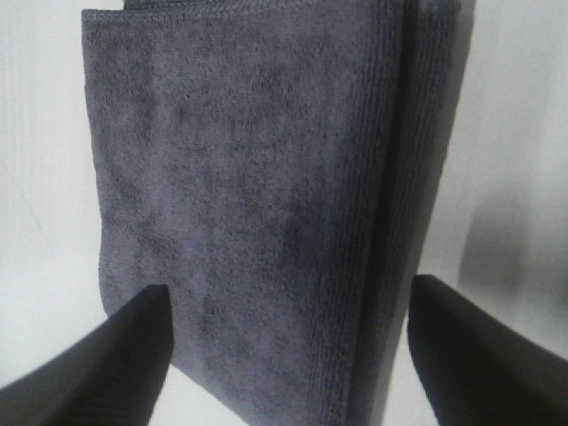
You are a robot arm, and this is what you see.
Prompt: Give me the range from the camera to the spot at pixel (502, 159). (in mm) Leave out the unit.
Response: 123

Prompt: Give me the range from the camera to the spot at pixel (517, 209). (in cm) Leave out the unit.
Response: 12.2

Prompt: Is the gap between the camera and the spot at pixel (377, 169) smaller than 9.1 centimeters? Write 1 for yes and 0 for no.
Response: 0

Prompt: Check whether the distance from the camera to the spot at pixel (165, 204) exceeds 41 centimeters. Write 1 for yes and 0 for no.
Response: 0

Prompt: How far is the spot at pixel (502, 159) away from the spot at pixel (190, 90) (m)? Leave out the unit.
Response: 0.108

